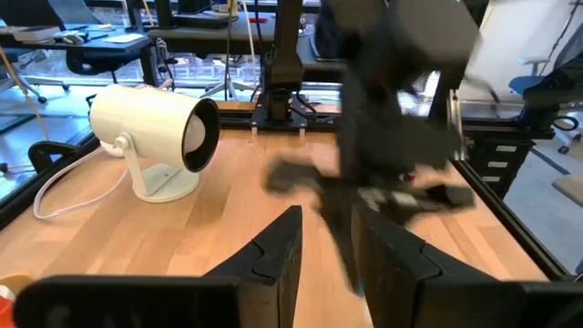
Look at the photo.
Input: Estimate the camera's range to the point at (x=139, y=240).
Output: 39.7 cm
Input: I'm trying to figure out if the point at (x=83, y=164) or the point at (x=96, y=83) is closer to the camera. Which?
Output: the point at (x=83, y=164)
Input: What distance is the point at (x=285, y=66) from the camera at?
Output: 58.5 cm
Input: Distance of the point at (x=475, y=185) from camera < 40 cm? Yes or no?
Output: no
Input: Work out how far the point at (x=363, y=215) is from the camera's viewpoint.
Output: 9.6 cm
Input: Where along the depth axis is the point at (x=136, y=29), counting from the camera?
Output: 211.4 cm
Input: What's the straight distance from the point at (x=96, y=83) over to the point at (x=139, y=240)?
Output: 359.3 cm
